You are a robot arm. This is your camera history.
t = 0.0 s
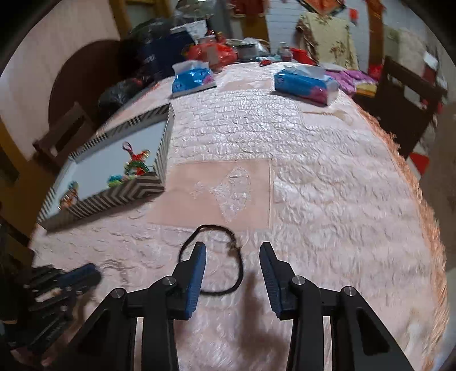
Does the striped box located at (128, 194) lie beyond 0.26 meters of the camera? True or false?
false
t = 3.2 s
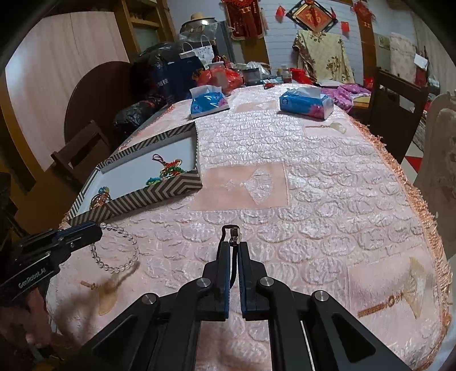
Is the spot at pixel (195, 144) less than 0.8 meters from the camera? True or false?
true
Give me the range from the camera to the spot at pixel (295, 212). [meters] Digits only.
0.206
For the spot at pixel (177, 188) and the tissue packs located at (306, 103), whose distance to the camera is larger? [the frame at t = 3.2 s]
tissue packs located at (306, 103)
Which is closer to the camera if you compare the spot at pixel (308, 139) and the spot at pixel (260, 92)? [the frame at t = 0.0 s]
spot at pixel (308, 139)
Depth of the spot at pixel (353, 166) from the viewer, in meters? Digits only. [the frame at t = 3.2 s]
0.235
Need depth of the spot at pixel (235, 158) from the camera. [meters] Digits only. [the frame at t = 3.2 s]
0.312
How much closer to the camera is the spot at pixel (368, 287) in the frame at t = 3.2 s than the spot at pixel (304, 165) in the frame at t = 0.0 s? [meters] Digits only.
0.080
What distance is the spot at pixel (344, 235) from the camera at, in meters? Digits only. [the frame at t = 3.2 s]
0.167
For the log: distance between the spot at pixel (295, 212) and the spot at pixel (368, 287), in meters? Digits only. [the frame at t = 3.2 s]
0.127
